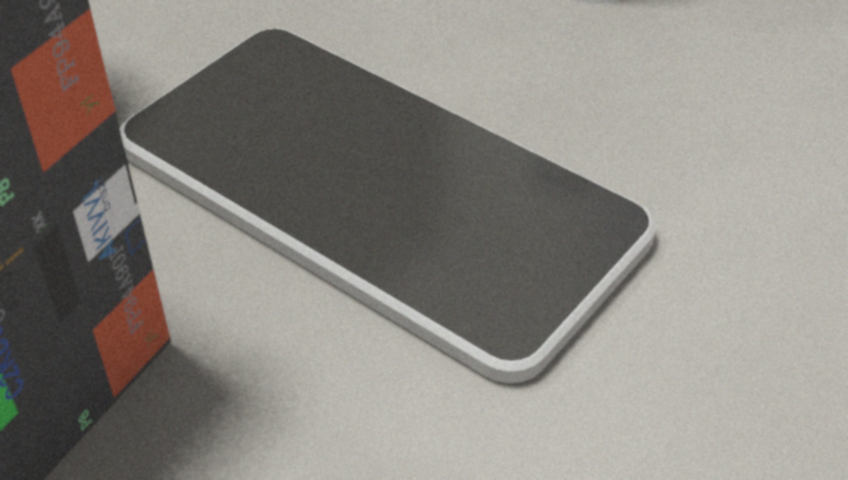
- viewer distance to the point at column 126, row 144: 0.359 m
- distance from camera to the point at column 806, row 247: 0.339 m
- the point at column 76, row 387 observed depth: 0.282 m
- the point at column 2, row 42 camera range: 0.220 m
- the point at column 105, row 222/the phone at pixel column 395, row 200 closer to camera: the point at column 105, row 222
- distance camera to the point at column 18, row 469: 0.273 m
- Distance (the point at column 105, row 222, the phone at pixel column 395, row 200): 0.097 m
- real distance the point at column 806, row 247 to the point at column 280, row 275: 0.151 m
